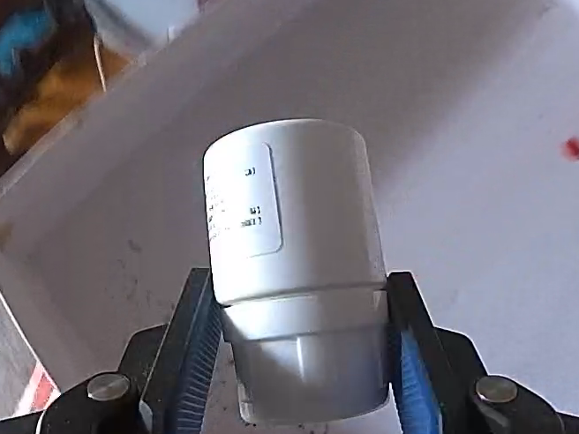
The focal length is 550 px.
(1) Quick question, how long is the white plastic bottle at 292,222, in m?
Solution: It comes to about 0.057 m.
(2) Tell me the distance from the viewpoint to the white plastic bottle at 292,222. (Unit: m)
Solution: Around 0.099 m.
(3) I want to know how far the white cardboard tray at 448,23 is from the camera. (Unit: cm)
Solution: Depth: 26.7 cm.
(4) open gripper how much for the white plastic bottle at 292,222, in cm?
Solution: Close to 3.3 cm.
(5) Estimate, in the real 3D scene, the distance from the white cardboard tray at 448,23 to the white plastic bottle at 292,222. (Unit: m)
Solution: Close to 0.203 m.
